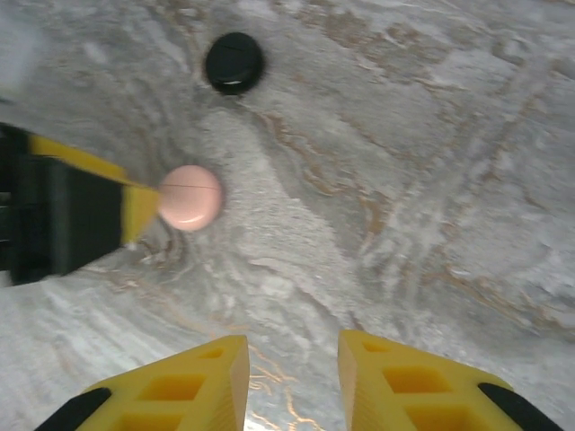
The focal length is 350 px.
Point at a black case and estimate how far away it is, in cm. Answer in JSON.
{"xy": [234, 62], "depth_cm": 26.8}
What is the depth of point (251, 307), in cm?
25.6
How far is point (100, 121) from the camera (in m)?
0.31
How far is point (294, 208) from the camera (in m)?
0.26
